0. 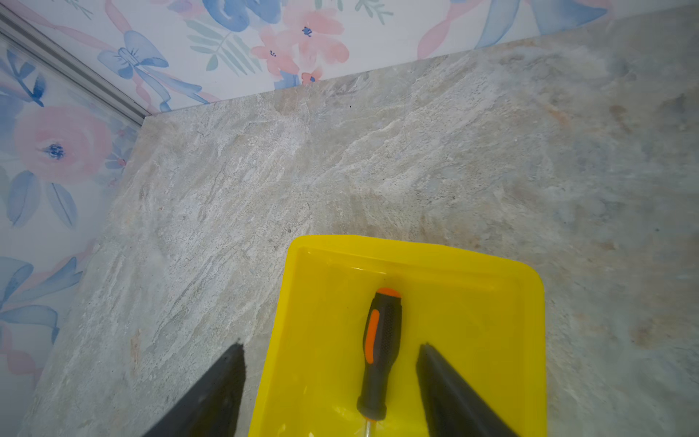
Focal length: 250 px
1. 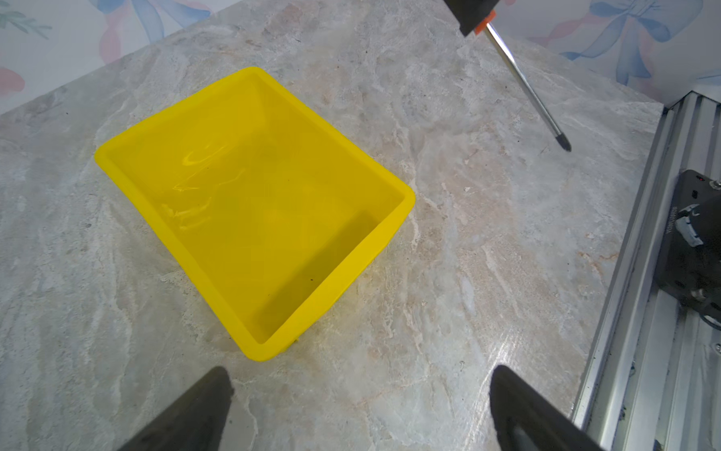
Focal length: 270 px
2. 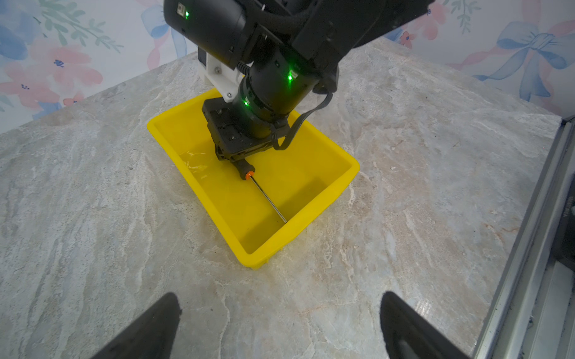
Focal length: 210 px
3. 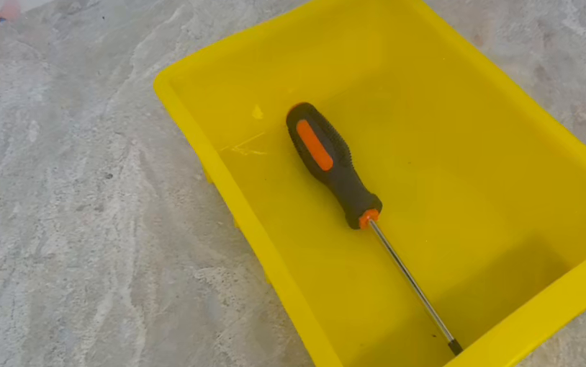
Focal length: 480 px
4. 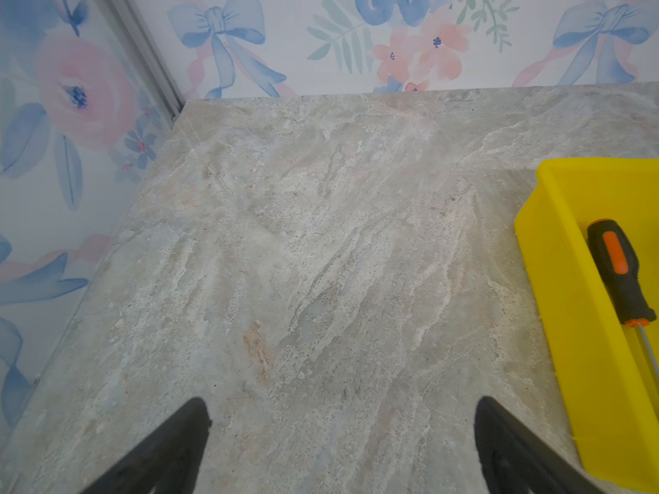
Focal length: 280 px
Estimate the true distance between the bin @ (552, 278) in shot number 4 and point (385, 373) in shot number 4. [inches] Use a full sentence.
The straight-line distance between the bin @ (552, 278) in shot number 4 and point (385, 373) in shot number 4 is 6.4 inches.
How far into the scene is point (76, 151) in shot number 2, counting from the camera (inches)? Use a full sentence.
Judging by eye, point (76, 151) in shot number 2 is 13.4 inches from the camera.
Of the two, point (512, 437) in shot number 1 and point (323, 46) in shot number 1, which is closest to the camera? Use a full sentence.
Of the two, point (512, 437) in shot number 1 and point (323, 46) in shot number 1, the one nearest the camera is point (512, 437) in shot number 1.
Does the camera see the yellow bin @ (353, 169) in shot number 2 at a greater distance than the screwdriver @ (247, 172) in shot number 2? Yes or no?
No
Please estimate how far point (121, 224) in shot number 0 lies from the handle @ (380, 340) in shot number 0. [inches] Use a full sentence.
Measured point to point, point (121, 224) in shot number 0 and the handle @ (380, 340) in shot number 0 are 19.1 inches apart.
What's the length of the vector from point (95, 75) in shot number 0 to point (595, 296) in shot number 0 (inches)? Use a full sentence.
The estimated distance from point (595, 296) in shot number 0 to point (95, 75) in shot number 0 is 30.4 inches.
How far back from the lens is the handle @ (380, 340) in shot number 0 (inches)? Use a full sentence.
The camera's distance to the handle @ (380, 340) in shot number 0 comes out to 8.0 inches.
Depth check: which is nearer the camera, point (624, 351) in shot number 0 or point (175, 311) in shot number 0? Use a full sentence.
In the depth comparison of point (624, 351) in shot number 0 and point (175, 311) in shot number 0, the closer one is point (624, 351) in shot number 0.
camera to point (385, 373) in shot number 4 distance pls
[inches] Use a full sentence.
Point (385, 373) in shot number 4 is at a depth of 9.4 inches.
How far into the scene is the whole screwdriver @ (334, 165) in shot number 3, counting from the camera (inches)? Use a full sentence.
The camera's distance to the whole screwdriver @ (334, 165) in shot number 3 comes out to 12.3 inches.
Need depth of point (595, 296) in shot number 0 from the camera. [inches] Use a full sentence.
Point (595, 296) in shot number 0 has a depth from the camera of 7.5 inches.
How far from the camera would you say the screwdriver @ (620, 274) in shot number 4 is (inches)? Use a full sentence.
The depth of the screwdriver @ (620, 274) in shot number 4 is 9.2 inches.
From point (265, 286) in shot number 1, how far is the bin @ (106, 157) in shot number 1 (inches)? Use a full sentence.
Taking depth into account, point (265, 286) in shot number 1 and the bin @ (106, 157) in shot number 1 are 6.9 inches apart.
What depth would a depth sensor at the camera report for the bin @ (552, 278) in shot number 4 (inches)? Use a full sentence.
The distance from the camera to the bin @ (552, 278) in shot number 4 is 9.0 inches.
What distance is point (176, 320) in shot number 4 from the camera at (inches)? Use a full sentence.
Measured from the camera, point (176, 320) in shot number 4 is 11.3 inches away.
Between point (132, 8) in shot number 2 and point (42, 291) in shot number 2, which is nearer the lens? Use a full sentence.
Of point (42, 291) in shot number 2 and point (132, 8) in shot number 2, nearest the camera position is point (42, 291) in shot number 2.
